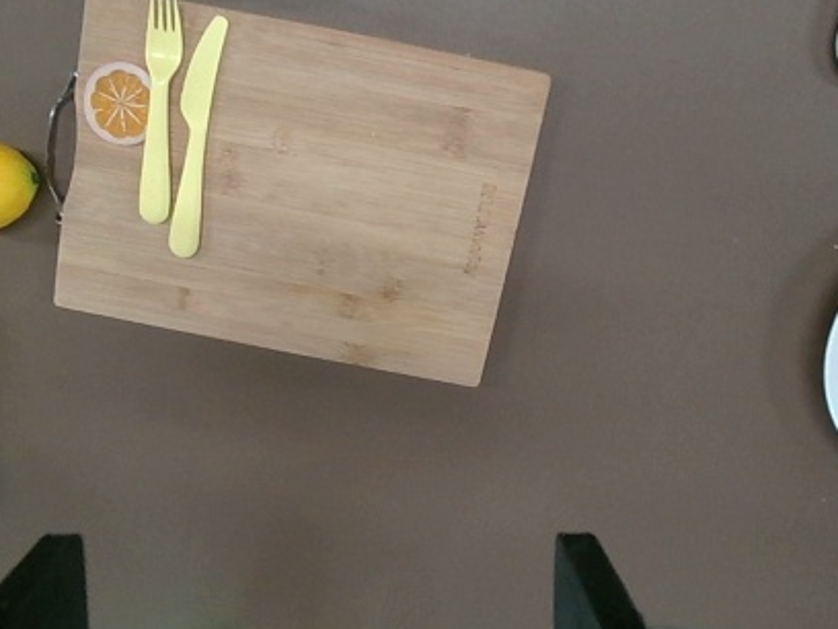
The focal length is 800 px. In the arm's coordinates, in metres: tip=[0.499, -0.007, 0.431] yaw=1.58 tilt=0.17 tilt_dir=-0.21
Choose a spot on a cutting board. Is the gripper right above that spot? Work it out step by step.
Cutting board: at (368, 159)
Spot straight below the gripper: (380, 186)
Offset right in the image ≈ -0.008 m
Offset up in the image ≈ 0.019 m
Image right, in the arm's axes = (cos(yaw), sin(yaw)) = (cos(1.58), sin(1.58)) = (-0.009, 1.000)
Image up, in the arm's axes = (-sin(yaw), cos(yaw)) = (-1.000, -0.009)
Move = offset right * image right + offset up * image up = -0.008 * (-0.009, 1.000) + 0.019 * (-1.000, -0.009) = (-0.019, -0.008) m
Target = tip + move = (0.499, -0.007) + (-0.019, -0.008) = (0.480, -0.015) m
Length of the move = sqrt((-0.019)^2 + (-0.008)^2) = 0.021 m
Lined up (within 0.02 m)? 0.021 >= 0.02, so no
